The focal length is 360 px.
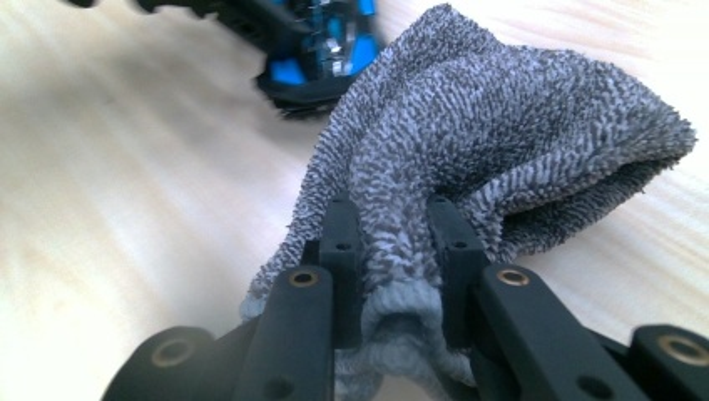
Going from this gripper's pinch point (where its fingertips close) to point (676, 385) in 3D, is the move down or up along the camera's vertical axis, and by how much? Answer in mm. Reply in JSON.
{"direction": "down", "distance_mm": 18}

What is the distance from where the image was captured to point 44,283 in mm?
174

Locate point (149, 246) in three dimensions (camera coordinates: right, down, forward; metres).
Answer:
(-0.100, 0.023, 0.176)

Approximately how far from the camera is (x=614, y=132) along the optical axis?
9.1 centimetres

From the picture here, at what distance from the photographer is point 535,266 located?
0.151m

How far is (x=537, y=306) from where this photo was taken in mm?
61

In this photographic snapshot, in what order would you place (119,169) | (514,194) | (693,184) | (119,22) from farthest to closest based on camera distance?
(119,22), (119,169), (693,184), (514,194)

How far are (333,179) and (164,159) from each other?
0.408ft

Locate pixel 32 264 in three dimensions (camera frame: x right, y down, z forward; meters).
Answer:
(-0.160, 0.032, 0.180)

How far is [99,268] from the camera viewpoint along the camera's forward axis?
0.174 meters

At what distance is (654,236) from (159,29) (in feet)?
1.020

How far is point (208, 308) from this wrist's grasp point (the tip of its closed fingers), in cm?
9.6

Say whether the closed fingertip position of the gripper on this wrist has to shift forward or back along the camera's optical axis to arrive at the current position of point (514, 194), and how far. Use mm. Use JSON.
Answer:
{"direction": "back", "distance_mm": 17}

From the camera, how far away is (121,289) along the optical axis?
16.8 centimetres

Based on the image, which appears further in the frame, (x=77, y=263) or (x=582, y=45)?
(x=582, y=45)

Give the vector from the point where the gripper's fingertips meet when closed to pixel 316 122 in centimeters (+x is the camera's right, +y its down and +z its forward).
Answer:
(-2.9, -4.9, 8.5)

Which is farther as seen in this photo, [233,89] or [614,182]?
[233,89]

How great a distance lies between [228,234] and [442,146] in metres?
0.118

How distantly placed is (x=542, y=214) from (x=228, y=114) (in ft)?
0.558

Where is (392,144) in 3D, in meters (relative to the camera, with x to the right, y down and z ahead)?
(0.010, -0.015, 0.099)

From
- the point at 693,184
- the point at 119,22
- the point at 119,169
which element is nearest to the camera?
the point at 693,184

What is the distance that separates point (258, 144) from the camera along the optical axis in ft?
0.643

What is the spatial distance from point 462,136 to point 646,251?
0.367 ft

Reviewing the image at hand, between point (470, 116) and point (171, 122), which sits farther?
point (171, 122)

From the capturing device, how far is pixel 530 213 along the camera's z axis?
121 mm

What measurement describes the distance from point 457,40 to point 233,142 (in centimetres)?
12.4

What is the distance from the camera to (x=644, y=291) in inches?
5.57
